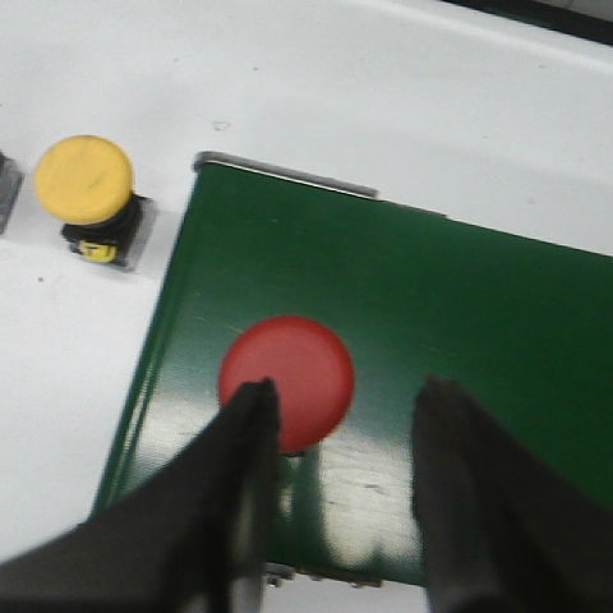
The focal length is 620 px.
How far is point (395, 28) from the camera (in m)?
0.374
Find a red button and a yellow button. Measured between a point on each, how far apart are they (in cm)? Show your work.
Red button: pixel (291, 350), depth ≈ 18.1 cm
Yellow button: pixel (84, 171), depth ≈ 25.2 cm
Offset in the image plane ≈ 10.9 cm
Depth offset = 25.2 − 18.1 = 7.1 cm
Distance = √(offset in the image plane² + depth offset²) = √(10.9² + 7.1²) = 13.0 cm
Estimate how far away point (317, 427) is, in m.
0.177
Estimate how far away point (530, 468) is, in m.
0.086
